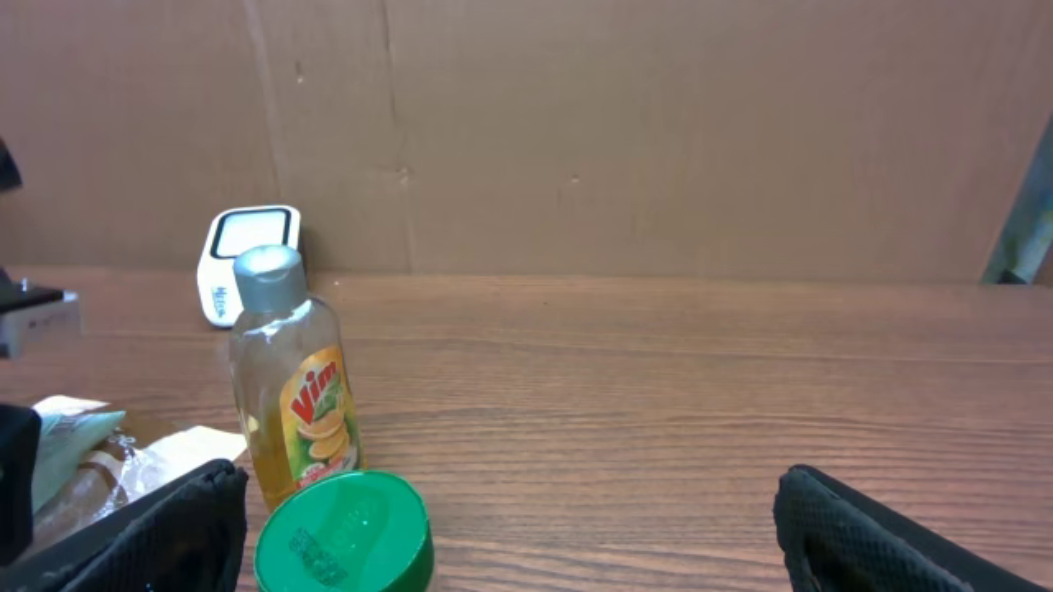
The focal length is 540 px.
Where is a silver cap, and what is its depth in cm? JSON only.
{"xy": [269, 265], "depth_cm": 25.2}
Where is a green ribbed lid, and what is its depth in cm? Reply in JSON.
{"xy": [346, 536], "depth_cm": 20.7}
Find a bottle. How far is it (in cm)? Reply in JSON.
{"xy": [287, 352], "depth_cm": 26.2}
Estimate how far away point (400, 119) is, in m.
0.57
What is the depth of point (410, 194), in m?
0.61
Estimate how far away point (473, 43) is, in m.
0.53
